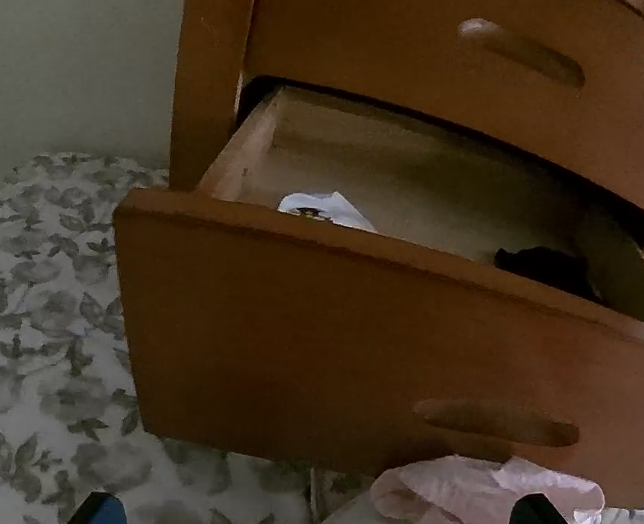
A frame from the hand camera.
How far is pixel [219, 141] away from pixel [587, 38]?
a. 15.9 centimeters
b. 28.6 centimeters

b

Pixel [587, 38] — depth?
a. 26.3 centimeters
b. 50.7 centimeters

a

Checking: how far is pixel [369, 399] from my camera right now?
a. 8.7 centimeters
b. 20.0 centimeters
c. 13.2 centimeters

b

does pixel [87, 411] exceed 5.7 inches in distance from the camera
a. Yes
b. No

a

